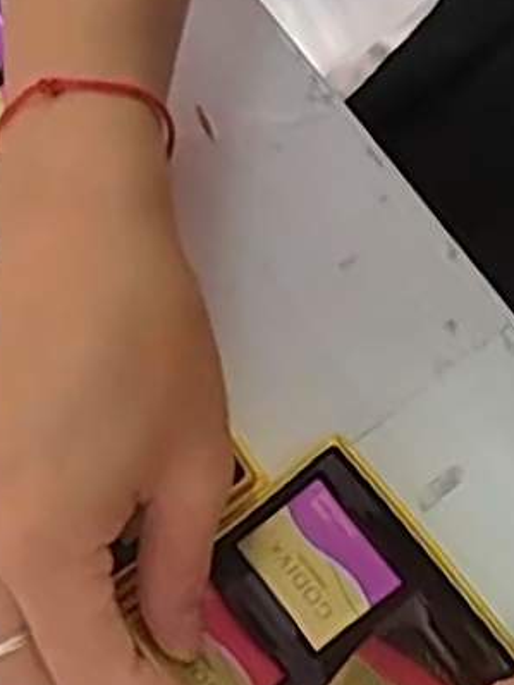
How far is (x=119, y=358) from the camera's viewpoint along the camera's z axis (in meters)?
0.264

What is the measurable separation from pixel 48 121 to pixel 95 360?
63 millimetres

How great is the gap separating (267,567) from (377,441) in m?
0.056

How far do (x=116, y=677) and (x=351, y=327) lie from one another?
0.468ft

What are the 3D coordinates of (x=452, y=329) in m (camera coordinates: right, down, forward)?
(0.062, -0.004, 0.357)

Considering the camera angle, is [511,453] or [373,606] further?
[511,453]

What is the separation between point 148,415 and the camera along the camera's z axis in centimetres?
26.6

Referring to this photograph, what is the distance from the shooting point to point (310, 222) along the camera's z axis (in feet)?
1.216

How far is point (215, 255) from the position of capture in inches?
14.75

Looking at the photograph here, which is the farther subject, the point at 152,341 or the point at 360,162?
the point at 360,162

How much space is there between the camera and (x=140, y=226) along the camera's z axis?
27.3 cm

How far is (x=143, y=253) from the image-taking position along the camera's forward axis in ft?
0.893

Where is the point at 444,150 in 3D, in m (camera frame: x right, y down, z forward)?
(0.080, -0.081, 0.483)

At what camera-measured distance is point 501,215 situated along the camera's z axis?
45.4cm

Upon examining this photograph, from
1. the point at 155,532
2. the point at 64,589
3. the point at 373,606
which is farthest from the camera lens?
the point at 373,606

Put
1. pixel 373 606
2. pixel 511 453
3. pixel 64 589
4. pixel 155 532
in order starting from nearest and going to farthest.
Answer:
pixel 64 589 → pixel 155 532 → pixel 373 606 → pixel 511 453

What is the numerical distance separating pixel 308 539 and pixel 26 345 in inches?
4.03

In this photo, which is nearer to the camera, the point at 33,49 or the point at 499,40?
the point at 33,49

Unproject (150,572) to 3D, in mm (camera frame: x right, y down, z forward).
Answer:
(-27, 58, 286)

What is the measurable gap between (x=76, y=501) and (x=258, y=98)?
0.577ft

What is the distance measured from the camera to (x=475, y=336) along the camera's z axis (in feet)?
1.168

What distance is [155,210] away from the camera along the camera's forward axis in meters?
0.276

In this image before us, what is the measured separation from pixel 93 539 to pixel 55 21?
0.130 metres
